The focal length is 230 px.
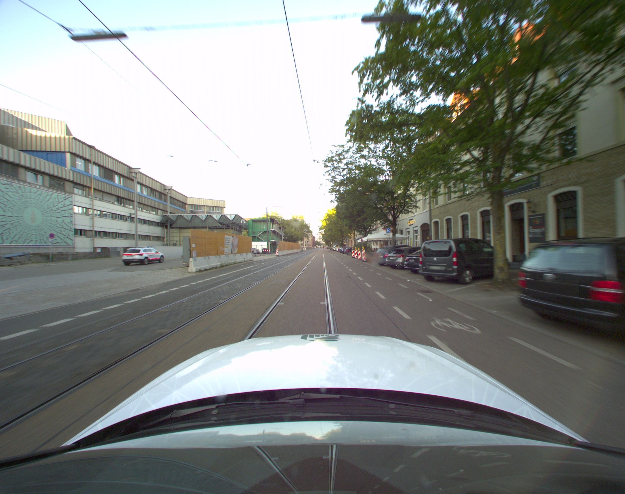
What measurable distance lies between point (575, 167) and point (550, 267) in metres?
9.33

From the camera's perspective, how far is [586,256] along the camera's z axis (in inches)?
146

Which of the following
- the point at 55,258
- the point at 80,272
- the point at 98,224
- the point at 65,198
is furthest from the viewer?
the point at 98,224

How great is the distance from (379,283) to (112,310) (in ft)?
29.0

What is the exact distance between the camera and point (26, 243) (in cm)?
2436

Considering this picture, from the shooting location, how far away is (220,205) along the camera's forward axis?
230ft

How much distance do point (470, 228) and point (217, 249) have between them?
2006 centimetres

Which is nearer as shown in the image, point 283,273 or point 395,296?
point 395,296

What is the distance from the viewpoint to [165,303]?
690cm

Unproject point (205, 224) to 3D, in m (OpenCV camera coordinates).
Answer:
(-24.77, -4.57, 51.76)

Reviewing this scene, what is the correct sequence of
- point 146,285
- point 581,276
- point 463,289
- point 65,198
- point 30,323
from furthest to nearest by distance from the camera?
1. point 65,198
2. point 146,285
3. point 463,289
4. point 30,323
5. point 581,276

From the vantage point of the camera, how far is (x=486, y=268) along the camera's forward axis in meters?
9.30

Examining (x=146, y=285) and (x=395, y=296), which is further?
(x=146, y=285)

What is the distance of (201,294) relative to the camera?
8094mm

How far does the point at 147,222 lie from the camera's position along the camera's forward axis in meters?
47.0

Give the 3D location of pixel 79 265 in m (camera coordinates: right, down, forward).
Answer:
(-21.14, 1.76, 20.83)

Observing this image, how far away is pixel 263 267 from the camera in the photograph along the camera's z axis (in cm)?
1866

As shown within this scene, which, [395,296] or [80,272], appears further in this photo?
[80,272]

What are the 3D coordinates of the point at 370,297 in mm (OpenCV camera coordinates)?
(1621, 1543, 7082)

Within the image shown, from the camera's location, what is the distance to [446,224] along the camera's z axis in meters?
20.1

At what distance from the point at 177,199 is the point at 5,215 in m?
38.1

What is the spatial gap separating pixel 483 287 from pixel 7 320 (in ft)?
44.6

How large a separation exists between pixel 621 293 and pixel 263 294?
7.55m
